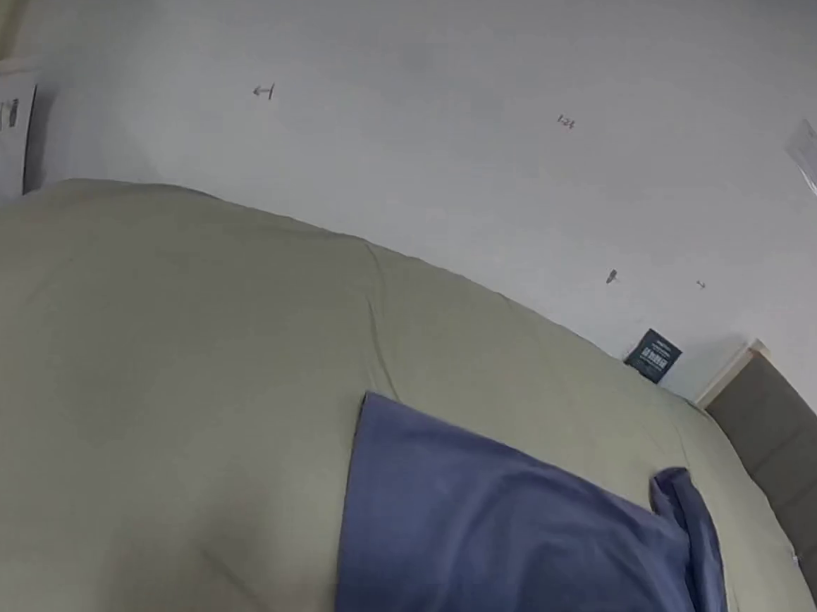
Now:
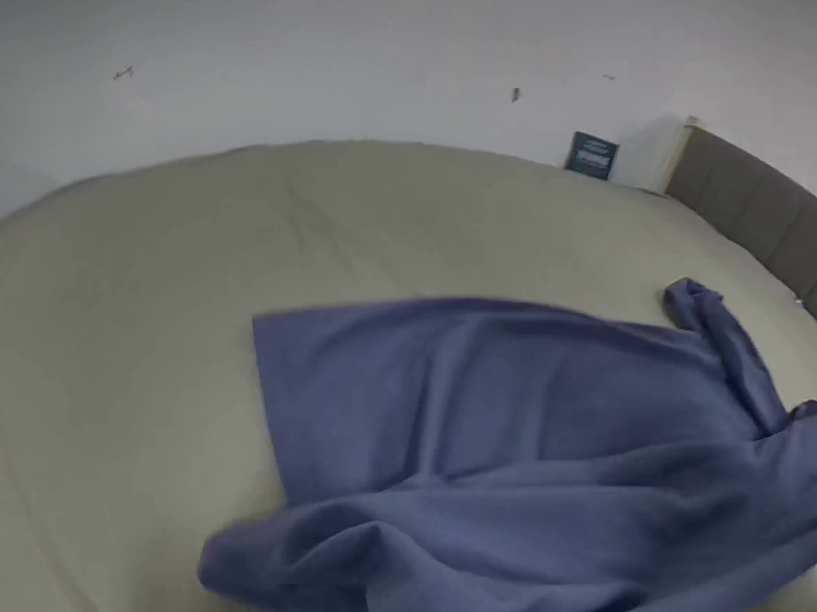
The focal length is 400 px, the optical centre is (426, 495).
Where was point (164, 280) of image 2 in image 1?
[205, 435]
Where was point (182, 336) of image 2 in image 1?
[210, 554]
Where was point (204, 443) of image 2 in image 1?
out of view
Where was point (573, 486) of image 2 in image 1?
out of view
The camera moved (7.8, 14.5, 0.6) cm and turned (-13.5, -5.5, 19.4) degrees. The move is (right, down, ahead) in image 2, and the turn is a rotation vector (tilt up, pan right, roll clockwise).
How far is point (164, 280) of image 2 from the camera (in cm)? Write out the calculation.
Match in image 1: (205, 435)
Lens distortion: too large to triangulate
Estimated depth ~ 29.1 cm
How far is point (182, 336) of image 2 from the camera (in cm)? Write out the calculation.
Match in image 1: (210, 554)
Lens distortion: too large to triangulate
Estimated depth ~ 25.5 cm
